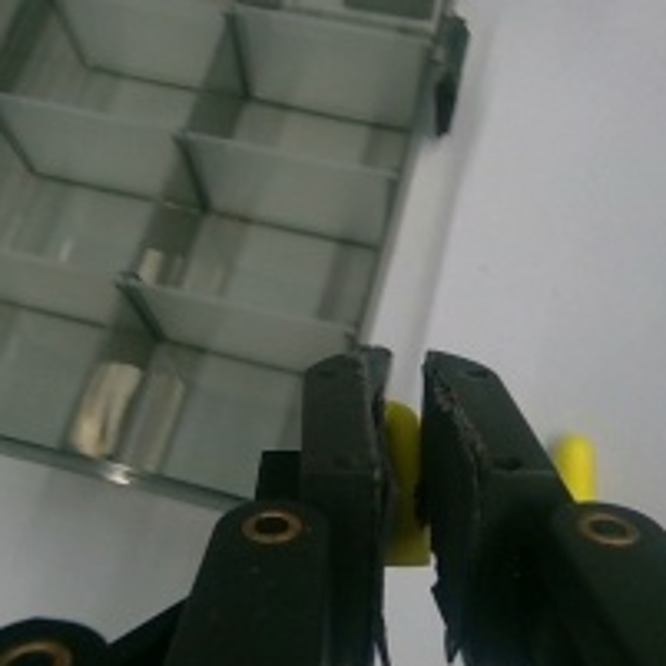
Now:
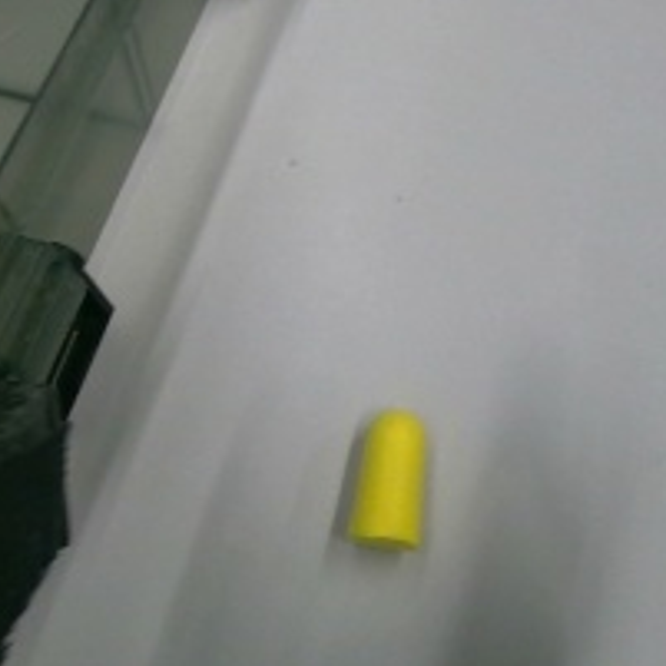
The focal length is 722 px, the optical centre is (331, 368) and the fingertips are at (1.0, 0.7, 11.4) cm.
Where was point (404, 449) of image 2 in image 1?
[585, 459]
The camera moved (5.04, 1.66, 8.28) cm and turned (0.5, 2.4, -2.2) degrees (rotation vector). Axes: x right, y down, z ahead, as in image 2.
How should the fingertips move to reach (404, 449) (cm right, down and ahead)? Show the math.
Same point in image 1: (585, 459)
Lens distortion: small
Without the rotation = (585, 459) rotated by (-0.5, -2.4, 2.2) degrees = (548, 473)
Parallax in x = 548 - 404 = 144 px
Pixels from centre = 548 - 331 = 217 px
Depth = (focal length · move right - pixels from centre · move ahead) / parallax = (722 · 5.04 - 217 · 8.28) / 144 = (3638.88 - 1796.76) / 144 = 1842.12 / 144 = 12.8 cm
Right of the camera = (x - centre x) · depth / focal length = (404 - 331) · 12.8 / 722 = 1.3 cm
Down from the camera = (y - centre y) · depth / focal length = (449 - 368) · 12.8 / 722 = 1.4 cm
Offset = (right, down, depth) - fingertips = (1.3, 1.4, 12.8) - (1.0, 0.7, 11.4) = (0.3, 0.7, 1.4) cm
Between the fingers? maybe
